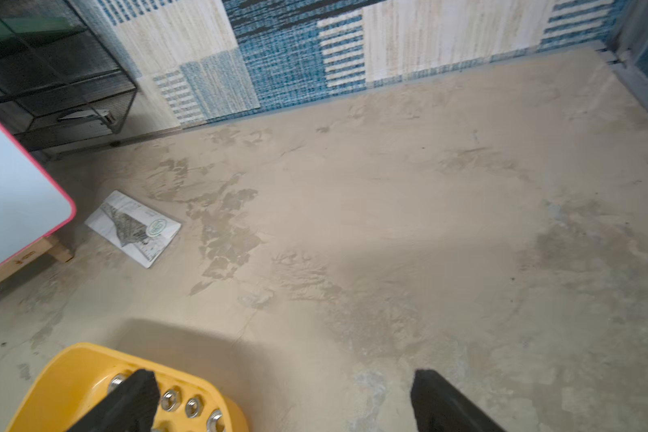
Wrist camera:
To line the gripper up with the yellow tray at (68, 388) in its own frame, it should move 25 cm left and 21 cm down.
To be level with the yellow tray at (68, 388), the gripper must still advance 14 cm.
